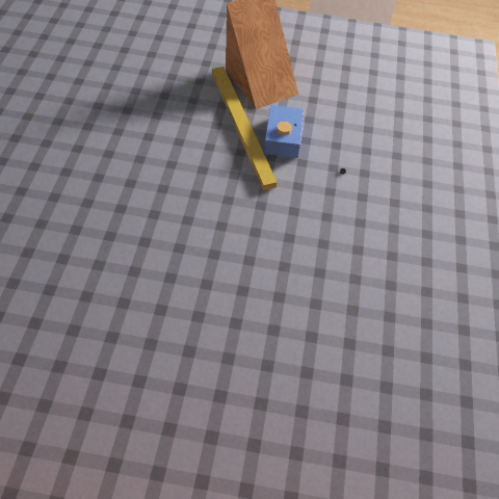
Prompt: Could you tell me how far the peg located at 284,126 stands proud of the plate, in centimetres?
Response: 1 cm

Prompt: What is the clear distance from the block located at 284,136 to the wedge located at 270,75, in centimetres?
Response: 3 cm

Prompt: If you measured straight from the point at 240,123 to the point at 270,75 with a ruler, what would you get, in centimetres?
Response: 12 cm

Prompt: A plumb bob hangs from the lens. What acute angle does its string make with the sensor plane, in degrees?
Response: 56°

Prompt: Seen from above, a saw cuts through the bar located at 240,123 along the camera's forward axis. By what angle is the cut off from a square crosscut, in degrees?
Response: 72°

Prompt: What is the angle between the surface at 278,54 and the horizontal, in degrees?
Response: 50°

